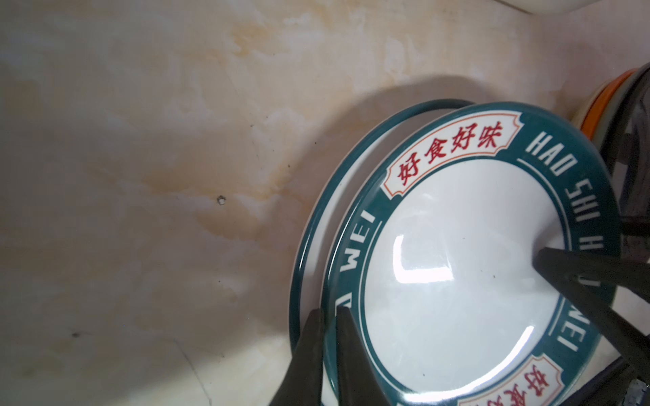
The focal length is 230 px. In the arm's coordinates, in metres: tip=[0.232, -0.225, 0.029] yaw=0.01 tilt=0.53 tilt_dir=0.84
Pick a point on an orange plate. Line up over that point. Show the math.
Orange plate: pixel (590, 123)
Spot straight below the gripper: (308, 297)
Error right in the picture ≈ 0.189 m
Error up in the picture ≈ 0.089 m
Picture right, in the arm's axes = (cos(yaw), sin(yaw)) = (cos(0.01), sin(0.01)) = (1.000, 0.010)
Picture up, in the arm's axes = (-sin(yaw), cos(yaw)) = (-0.010, 1.000)
Move = error right * picture right + error up * picture up = 0.189 * (1.000, 0.010) + 0.089 * (-0.010, 1.000) = (0.188, 0.091) m
Goal = tip + move = (0.232, -0.225) + (0.188, 0.091) = (0.420, -0.134) m
Distance to move = sqrt(0.188^2 + 0.091^2) = 0.209 m
Lined up before the move (within 0.02 m)? 0.209 >= 0.02, so no
